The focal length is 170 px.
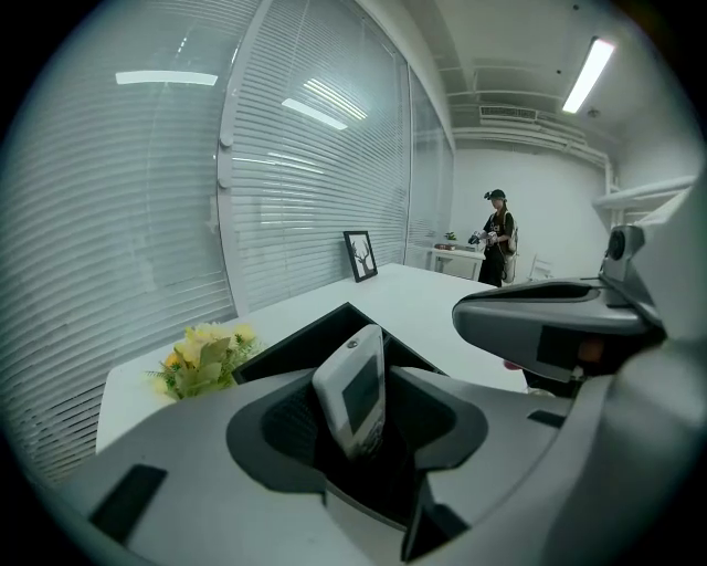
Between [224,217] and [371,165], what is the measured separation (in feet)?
2.179

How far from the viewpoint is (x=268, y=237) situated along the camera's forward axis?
1.358 ft

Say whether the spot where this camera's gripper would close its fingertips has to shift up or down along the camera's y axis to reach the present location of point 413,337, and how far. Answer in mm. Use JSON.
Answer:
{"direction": "down", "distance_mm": 64}

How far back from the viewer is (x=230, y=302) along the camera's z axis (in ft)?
1.182

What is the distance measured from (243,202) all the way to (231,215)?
4.9 centimetres

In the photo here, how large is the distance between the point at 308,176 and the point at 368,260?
16.08 inches

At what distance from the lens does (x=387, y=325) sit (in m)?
0.389

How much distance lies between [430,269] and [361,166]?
60.97 inches

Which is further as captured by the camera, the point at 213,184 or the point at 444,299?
the point at 444,299

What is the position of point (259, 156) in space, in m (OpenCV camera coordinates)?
(-0.242, -0.323, 0.325)

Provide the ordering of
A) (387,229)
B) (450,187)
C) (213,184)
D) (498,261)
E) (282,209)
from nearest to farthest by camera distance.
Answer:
(213,184) < (282,209) < (387,229) < (498,261) < (450,187)

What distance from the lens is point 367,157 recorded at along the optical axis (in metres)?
0.644

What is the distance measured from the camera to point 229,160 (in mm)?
267

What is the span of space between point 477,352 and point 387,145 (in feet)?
3.268

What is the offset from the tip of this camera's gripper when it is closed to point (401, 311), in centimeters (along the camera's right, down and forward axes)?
(12.4, 2.4, 34.9)

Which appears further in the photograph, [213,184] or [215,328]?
[213,184]

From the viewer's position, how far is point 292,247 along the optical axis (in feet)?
1.574

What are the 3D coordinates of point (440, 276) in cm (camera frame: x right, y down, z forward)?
(43.3, -3.6, 79.3)

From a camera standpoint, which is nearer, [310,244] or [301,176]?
[301,176]

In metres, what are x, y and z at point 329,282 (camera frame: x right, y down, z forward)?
(-0.099, -0.006, 0.642)

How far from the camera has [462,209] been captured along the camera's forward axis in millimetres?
2430

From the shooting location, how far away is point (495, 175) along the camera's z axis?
2.012 meters

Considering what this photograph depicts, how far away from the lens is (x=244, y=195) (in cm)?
33.3

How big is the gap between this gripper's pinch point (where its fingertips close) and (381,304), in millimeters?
392

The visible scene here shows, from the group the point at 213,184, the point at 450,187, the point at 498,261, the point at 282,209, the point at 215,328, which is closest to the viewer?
the point at 215,328

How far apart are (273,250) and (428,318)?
18.23 inches

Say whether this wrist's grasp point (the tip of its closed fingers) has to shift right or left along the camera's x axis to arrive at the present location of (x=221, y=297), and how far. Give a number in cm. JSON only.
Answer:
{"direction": "left", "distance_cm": 33.3}
